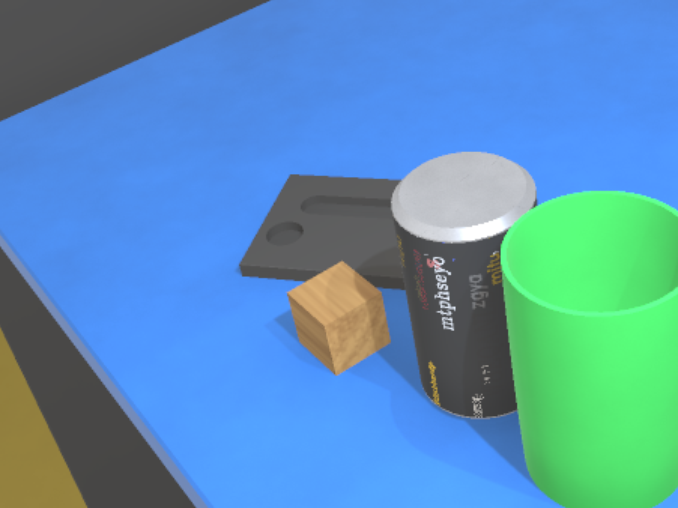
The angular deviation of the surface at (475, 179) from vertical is 90°.
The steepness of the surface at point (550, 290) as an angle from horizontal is 89°.
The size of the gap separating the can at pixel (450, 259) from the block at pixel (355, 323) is 2.6 centimeters.
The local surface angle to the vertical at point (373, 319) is 0°.
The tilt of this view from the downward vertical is 52°.
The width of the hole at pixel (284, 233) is 2.3 centimeters.
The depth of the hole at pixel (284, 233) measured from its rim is 0.7 centimeters.
